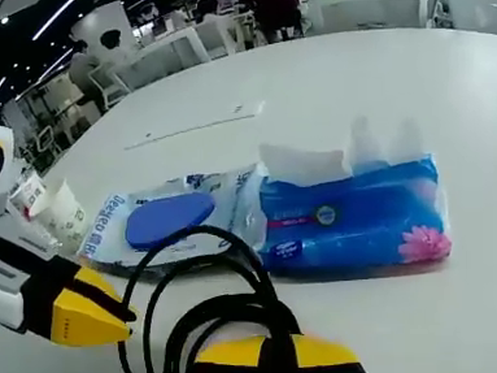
Would the cup appear on the left or right if this photo were shown mirrored?
right
If a flashlight at the cup were aimed straight at the blue tissue pack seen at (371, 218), which way across the photo would its beam point, right or left?
right
